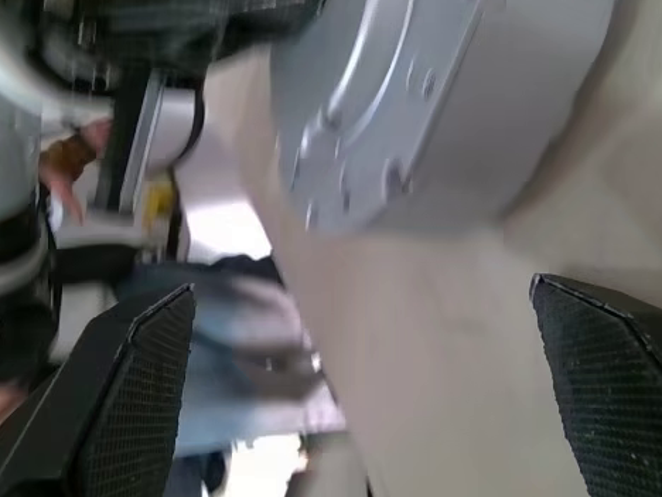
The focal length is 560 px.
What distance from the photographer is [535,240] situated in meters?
0.103

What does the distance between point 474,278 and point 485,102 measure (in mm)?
44

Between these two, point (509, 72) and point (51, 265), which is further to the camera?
point (51, 265)

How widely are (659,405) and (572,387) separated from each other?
0.021 m

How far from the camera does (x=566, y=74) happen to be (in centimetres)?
8.6

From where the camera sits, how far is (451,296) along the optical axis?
124mm

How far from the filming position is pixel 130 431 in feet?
0.218

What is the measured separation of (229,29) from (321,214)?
45mm

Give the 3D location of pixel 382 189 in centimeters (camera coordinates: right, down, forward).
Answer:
(0.9, -1.0, 9.4)

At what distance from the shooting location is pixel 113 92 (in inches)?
6.02

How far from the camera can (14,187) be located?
0.228 m

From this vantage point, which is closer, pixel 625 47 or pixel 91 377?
pixel 91 377

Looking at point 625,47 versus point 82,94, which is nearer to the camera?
point 625,47

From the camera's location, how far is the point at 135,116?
156 mm

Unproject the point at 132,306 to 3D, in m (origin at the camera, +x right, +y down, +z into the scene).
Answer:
(-0.028, 0.008, 0.078)

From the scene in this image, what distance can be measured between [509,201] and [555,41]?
0.033 meters

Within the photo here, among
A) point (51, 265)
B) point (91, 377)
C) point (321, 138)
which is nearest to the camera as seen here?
point (91, 377)

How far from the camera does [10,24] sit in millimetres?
129

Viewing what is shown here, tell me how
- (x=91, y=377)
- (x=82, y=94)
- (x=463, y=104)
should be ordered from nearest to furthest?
1. (x=91, y=377)
2. (x=463, y=104)
3. (x=82, y=94)

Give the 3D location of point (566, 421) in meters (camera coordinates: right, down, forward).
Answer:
(0.037, 0.027, 0.088)

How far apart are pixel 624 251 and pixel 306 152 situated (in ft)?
0.200

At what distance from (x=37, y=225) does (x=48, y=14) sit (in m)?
0.154

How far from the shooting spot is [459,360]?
121mm
